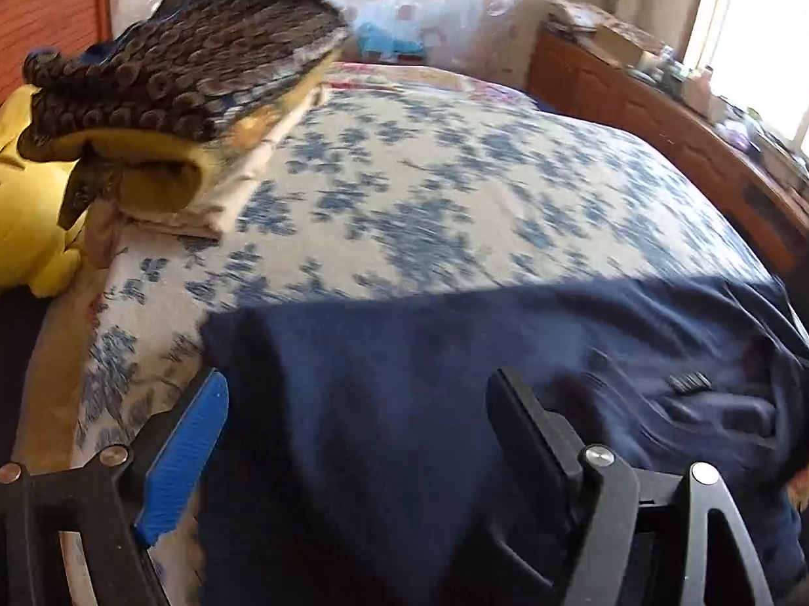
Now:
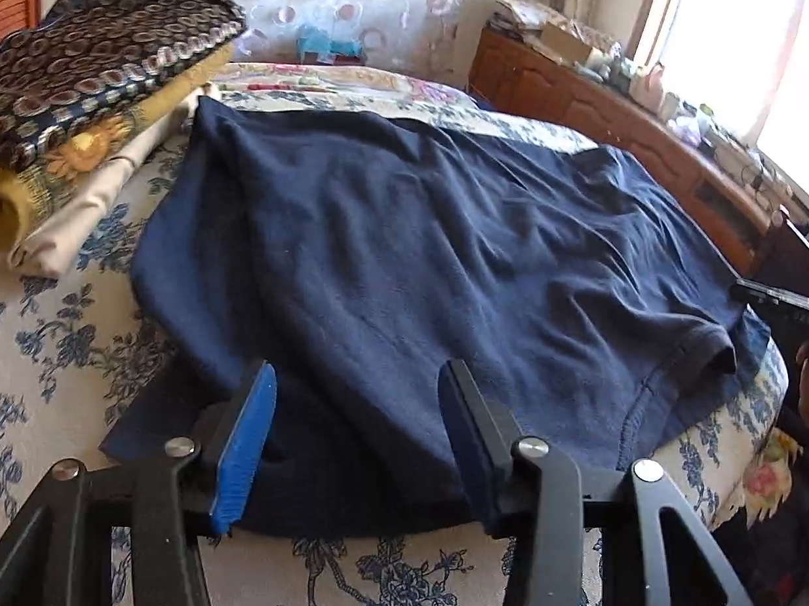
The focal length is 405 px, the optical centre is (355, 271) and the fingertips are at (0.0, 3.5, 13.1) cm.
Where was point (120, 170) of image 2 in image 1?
[267, 151]
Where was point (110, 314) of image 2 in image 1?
[277, 268]
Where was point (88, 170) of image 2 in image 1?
[250, 148]
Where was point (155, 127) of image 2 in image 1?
[289, 116]
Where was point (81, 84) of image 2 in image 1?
[246, 73]
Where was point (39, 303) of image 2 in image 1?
[203, 258]
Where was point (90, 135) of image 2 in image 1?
[252, 118]
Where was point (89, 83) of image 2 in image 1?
[253, 74]
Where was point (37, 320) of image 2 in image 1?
[205, 272]
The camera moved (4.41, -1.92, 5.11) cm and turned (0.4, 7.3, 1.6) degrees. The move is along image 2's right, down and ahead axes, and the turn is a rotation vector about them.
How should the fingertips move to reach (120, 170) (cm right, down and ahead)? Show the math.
Same point in image 1: (267, 151)
Lens distortion: too large to triangulate
Estimated depth ≈ 21.2 cm
Right of the camera ≈ -14.3 cm
Down from the camera ≈ -6.2 cm
Offset = (right, down, depth) - fingertips = (-14.3, -6.2, 21.2) - (0.0, 3.5, 13.1) = (-14.3, -9.7, 8.1) cm
Between the fingers? no
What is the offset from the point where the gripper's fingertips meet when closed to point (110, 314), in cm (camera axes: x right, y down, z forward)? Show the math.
Same point in image 1: (277, 268)
Lens distortion: too large to triangulate
Estimated depth ≈ 16.3 cm
Right of the camera ≈ -11.4 cm
Down from the camera ≈ 2.0 cm
Offset = (right, down, depth) - fingertips = (-11.4, 2.0, 16.3) - (0.0, 3.5, 13.1) = (-11.4, -1.5, 3.2) cm
Between the fingers? no
